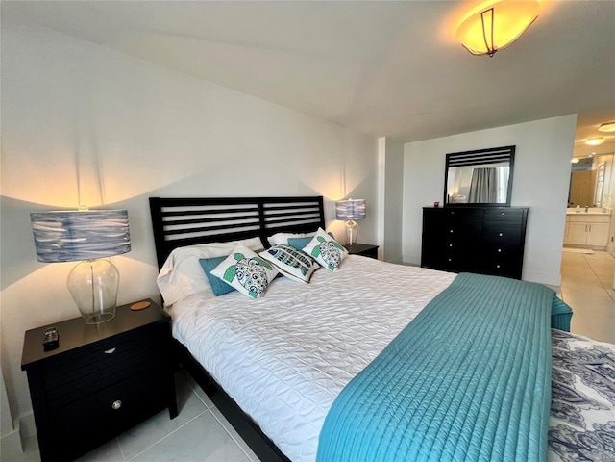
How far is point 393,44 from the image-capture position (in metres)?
1.76

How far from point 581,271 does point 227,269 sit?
19.0 feet

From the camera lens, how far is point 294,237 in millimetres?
2705

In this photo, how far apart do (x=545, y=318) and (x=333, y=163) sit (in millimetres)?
2804

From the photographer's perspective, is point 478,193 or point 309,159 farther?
point 478,193

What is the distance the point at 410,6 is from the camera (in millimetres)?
1414

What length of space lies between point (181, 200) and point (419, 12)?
6.92 ft

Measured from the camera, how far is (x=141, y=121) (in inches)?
75.0

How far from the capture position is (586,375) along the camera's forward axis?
1068 mm

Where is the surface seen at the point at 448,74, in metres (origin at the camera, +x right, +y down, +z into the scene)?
(1.25, -1.38, 2.20)

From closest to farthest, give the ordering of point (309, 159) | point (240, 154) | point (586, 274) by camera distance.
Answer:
point (240, 154) → point (309, 159) → point (586, 274)

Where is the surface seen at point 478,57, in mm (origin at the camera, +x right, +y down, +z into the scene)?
(1344, -1367, 1955)

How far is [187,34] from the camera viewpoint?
163 cm

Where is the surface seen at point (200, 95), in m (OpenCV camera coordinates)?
(-0.95, -1.20, 2.21)

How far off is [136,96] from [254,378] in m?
2.13

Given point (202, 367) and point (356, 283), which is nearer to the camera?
point (202, 367)

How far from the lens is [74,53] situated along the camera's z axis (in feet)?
5.32

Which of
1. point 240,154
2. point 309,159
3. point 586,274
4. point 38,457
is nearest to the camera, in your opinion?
point 38,457

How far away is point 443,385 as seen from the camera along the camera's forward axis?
35.6 inches

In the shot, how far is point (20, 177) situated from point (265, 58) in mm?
1761

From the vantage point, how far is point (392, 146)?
459 centimetres

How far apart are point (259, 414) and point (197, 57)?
2341mm

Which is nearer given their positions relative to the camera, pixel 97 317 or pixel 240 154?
pixel 97 317
